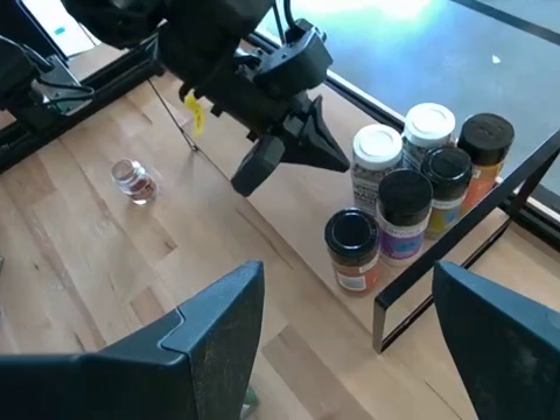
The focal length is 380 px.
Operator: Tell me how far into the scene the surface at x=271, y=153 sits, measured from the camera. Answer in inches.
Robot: The camera sees the surface at x=271, y=153 at a depth of 12.4 inches.
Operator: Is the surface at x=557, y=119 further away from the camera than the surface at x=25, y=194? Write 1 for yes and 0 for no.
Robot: 1
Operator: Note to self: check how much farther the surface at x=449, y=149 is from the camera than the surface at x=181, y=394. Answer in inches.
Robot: The surface at x=449, y=149 sits deeper in the scene than the surface at x=181, y=394, by 10.4 inches.
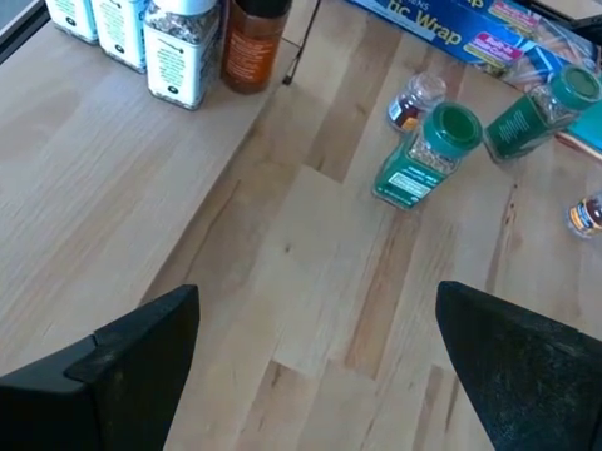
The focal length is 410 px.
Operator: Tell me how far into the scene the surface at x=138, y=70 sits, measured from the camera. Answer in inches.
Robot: The camera sees the surface at x=138, y=70 at a depth of 13.1 inches.
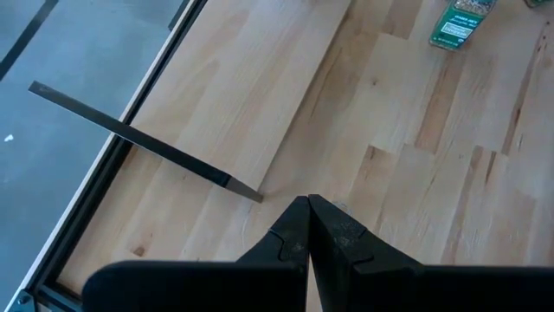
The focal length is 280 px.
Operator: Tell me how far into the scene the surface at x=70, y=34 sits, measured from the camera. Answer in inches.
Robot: The camera sees the surface at x=70, y=34 at a depth of 57.3 inches.
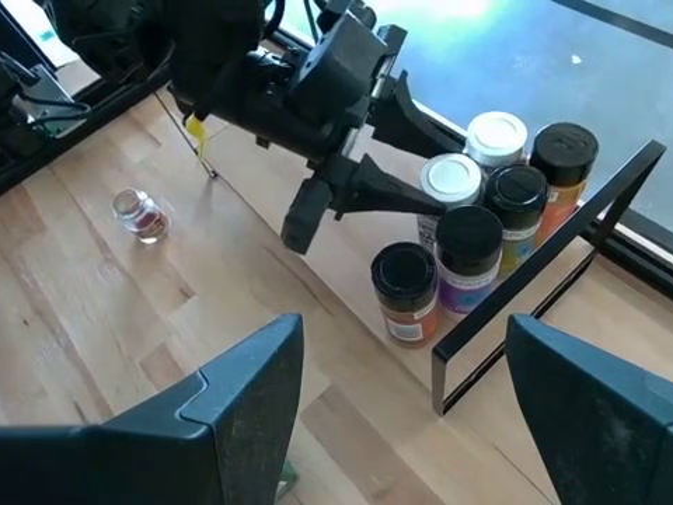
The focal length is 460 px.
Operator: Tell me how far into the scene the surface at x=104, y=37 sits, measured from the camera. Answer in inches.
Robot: The camera sees the surface at x=104, y=37 at a depth of 11.4 inches.
